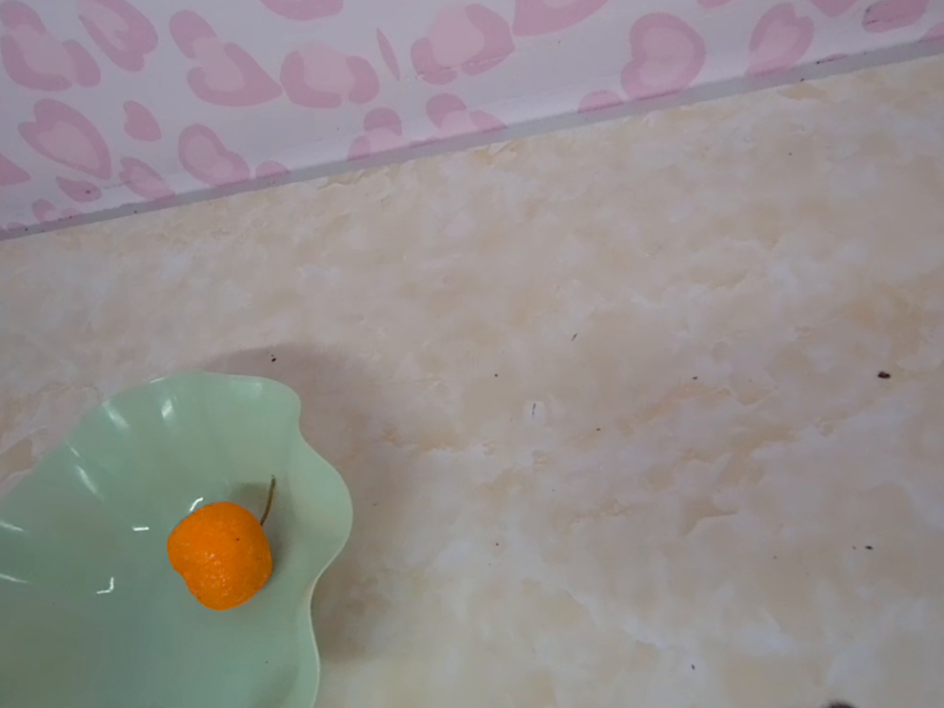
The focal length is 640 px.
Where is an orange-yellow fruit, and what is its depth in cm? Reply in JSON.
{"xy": [221, 558], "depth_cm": 31.0}
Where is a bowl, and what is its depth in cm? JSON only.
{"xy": [74, 637], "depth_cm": 34.6}
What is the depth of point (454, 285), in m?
0.415
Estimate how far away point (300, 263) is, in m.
0.470
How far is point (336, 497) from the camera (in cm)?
29.5
